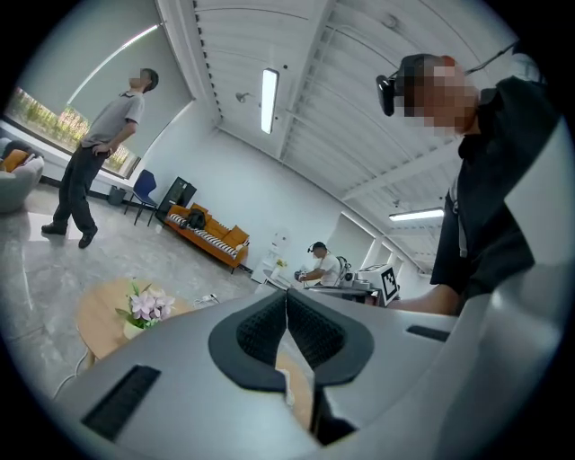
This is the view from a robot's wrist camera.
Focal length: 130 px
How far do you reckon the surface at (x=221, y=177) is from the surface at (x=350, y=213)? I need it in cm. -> 349.1 cm
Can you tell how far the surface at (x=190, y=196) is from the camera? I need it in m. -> 2.732 m
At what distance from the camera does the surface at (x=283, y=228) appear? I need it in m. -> 3.114 m
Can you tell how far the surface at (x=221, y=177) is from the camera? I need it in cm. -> 294.2 cm
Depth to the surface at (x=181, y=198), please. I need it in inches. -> 98.3 in
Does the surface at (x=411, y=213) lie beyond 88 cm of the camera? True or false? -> true
